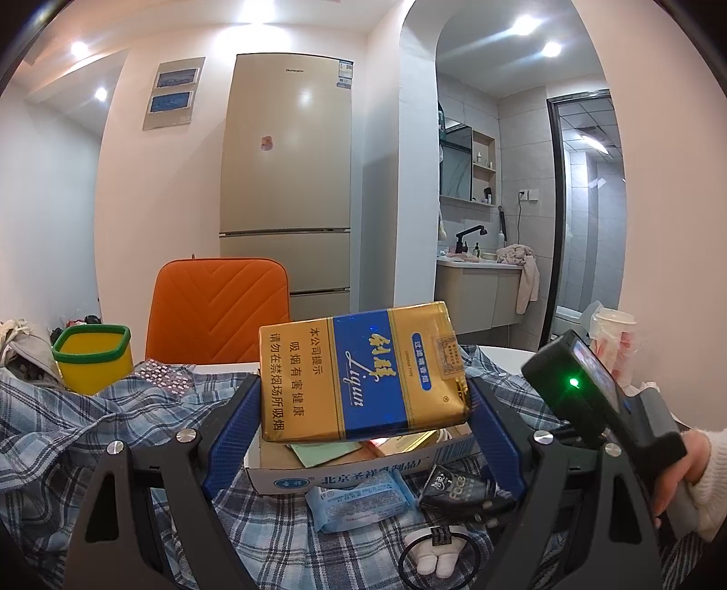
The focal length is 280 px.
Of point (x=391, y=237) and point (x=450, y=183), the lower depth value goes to point (x=391, y=237).
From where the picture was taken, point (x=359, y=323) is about 121 mm away.
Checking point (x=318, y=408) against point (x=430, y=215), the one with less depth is point (x=318, y=408).
